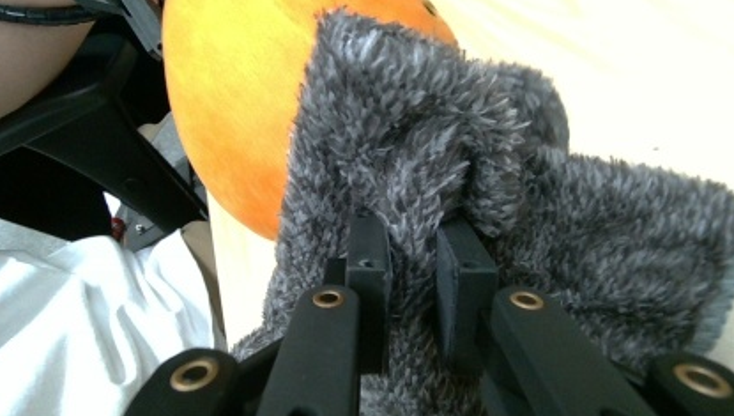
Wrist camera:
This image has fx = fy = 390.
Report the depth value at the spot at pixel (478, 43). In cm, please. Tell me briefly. The scene depth at the spot at pixel (478, 43) is 22.1cm.
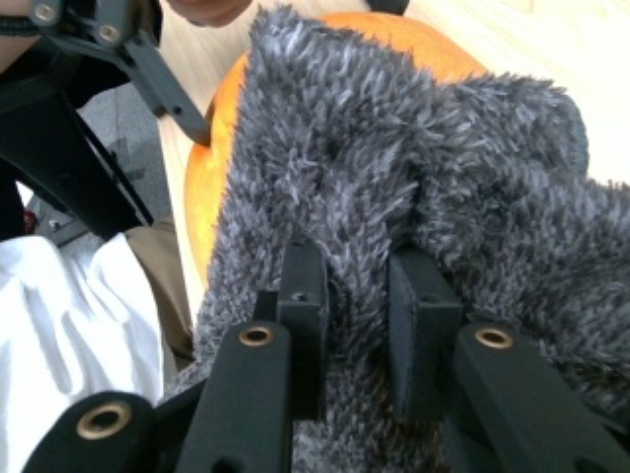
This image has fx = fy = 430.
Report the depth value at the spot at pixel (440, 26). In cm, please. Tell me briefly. The scene depth at the spot at pixel (440, 26) is 25.9cm.
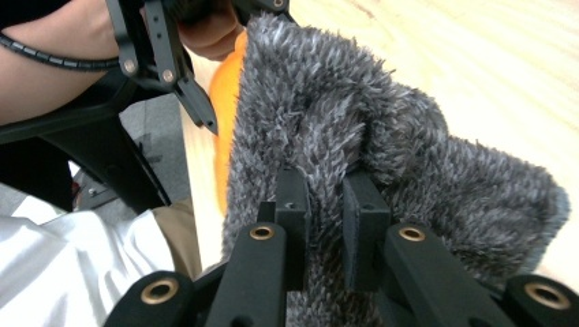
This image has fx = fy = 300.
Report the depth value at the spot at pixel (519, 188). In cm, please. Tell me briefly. The scene depth at the spot at pixel (519, 188) is 9.0cm.
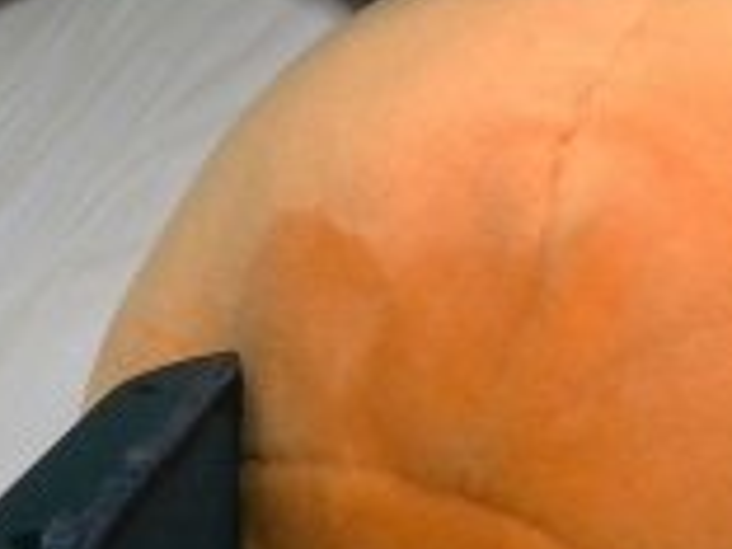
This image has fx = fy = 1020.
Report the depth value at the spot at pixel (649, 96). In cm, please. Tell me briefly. The scene depth at the spot at pixel (649, 96) is 8.2cm.
